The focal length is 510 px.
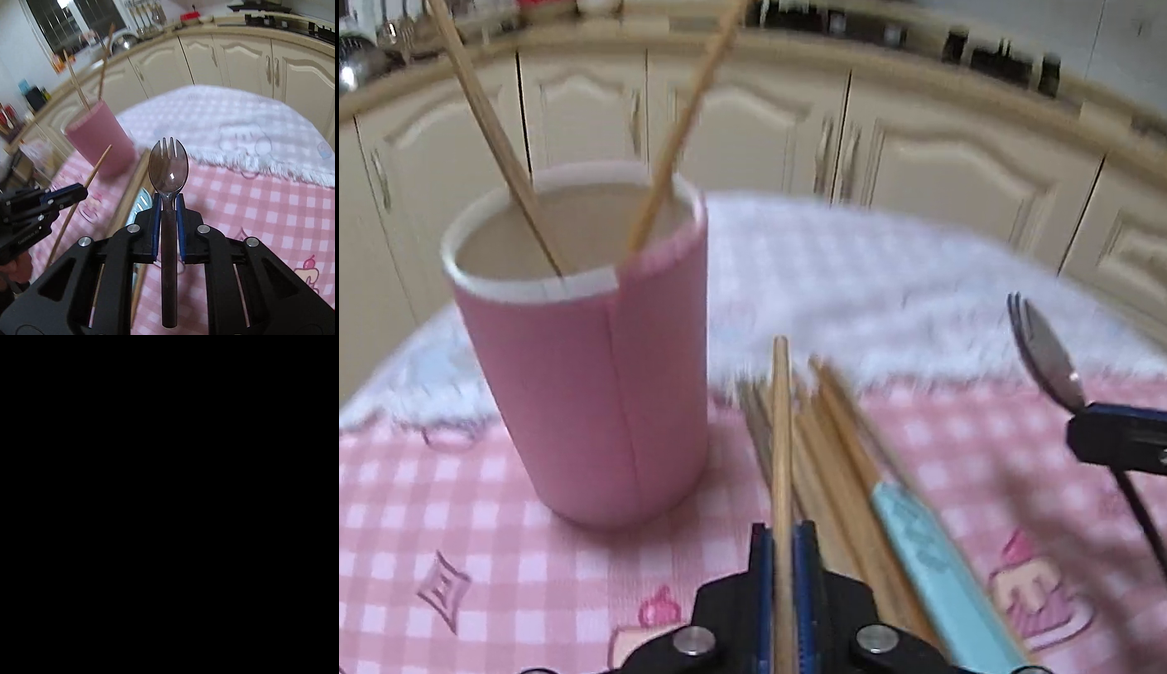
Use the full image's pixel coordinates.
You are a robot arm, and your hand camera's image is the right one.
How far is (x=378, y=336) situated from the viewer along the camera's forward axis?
3.035 feet

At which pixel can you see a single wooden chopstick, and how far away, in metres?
(781,454), 0.138 metres

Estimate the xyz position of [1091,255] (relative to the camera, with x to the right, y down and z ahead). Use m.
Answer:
(0.524, -0.149, 0.667)

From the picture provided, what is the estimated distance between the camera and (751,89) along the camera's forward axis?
0.81m

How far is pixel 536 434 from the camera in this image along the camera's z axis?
0.15 meters

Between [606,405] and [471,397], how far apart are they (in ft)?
0.43

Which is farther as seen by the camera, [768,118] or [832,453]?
[768,118]

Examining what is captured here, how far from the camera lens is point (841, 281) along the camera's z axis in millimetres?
312

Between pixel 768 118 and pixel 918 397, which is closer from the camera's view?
pixel 918 397

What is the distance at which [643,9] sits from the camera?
1379mm

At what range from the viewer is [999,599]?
0.16 metres

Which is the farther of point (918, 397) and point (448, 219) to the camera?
point (448, 219)

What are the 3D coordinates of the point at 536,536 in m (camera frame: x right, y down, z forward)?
(-0.086, 0.075, 0.176)

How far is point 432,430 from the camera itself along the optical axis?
211 mm

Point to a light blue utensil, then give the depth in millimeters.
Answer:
[947, 586], 155 millimeters

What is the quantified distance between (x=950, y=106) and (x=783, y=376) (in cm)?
69.1

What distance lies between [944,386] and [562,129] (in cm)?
110.3

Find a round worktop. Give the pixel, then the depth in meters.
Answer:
[458,535], 0.171 meters

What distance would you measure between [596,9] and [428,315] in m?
1.05

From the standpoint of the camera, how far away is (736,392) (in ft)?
0.77
